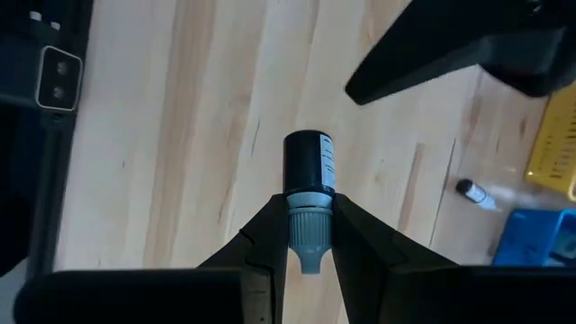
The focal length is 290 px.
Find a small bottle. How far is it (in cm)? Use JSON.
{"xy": [309, 162], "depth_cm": 9.9}
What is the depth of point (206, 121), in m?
0.264
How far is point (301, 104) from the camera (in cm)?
27.8
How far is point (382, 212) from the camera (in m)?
0.306
